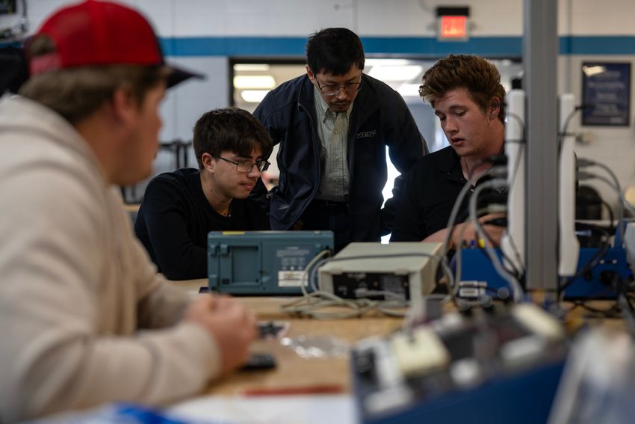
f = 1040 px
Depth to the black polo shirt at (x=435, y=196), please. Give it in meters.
It's about 2.87 m away.
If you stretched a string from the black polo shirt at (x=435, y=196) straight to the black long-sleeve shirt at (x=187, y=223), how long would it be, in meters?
That's roughly 0.69 m.
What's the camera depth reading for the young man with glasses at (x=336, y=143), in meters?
I'd say 3.27 m.
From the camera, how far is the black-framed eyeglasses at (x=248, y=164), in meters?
2.97 m or so.
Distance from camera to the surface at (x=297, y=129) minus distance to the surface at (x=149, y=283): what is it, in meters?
It's 1.29 m deeper.
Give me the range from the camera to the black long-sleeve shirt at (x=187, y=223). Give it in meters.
Roughly 2.87 m.
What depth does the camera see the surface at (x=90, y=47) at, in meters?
1.76 m or so.
